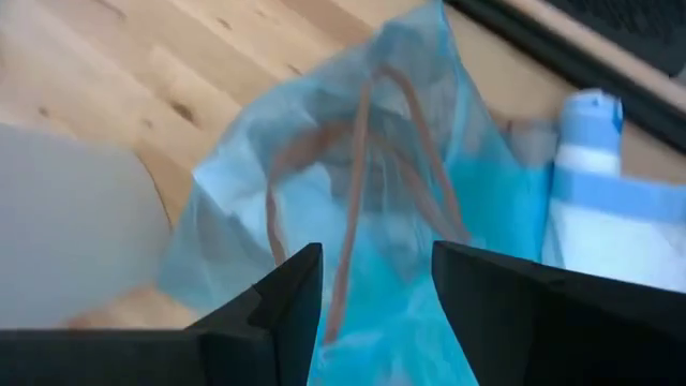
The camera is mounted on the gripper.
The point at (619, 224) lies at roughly 25.9 cm from the camera.
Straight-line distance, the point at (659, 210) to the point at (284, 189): 28.3 cm.
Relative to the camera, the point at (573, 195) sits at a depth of 25.7 cm.
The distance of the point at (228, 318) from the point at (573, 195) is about 27.5 cm.
